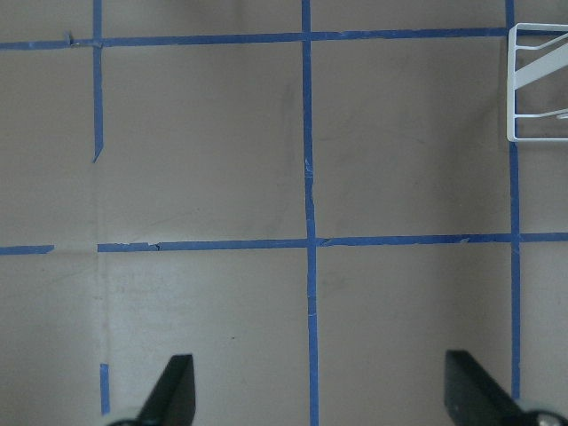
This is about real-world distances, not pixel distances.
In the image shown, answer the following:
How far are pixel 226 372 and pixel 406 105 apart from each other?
1.229 ft

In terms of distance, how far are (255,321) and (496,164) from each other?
334 mm

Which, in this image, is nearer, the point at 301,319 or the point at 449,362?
the point at 449,362

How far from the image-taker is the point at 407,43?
0.474 m

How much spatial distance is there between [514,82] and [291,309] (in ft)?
1.187

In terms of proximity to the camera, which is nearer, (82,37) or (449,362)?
(449,362)

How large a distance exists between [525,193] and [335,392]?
32.0 cm

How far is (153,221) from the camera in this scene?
481 mm

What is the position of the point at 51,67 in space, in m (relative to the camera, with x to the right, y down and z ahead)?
(-0.272, -0.170, 0.478)

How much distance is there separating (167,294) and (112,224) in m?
0.103

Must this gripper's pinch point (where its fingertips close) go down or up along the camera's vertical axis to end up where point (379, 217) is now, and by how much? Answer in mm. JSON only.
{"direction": "up", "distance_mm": 52}

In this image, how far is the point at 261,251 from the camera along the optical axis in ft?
1.577

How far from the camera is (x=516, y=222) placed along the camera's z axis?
47.8 cm

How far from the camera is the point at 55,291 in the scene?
0.482 m

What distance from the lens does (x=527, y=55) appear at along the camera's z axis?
1.546 ft

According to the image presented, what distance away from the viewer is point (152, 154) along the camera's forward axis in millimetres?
480

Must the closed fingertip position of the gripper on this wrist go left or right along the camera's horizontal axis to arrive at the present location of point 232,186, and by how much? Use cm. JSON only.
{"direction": "left", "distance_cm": 7.3}

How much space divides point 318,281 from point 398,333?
112mm

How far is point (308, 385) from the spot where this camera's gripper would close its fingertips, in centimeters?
35.4

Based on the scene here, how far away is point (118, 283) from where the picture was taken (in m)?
0.482

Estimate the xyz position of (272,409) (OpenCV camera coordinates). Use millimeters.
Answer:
(-16, 231, 484)

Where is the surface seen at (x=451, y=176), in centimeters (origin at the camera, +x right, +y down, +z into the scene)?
(19.1, -4.3, 47.7)

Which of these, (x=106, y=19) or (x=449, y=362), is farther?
(x=106, y=19)

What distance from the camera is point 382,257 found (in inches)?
18.89

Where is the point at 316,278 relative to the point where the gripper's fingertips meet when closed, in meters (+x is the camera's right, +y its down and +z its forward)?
(0.024, 0.018, 0.321)
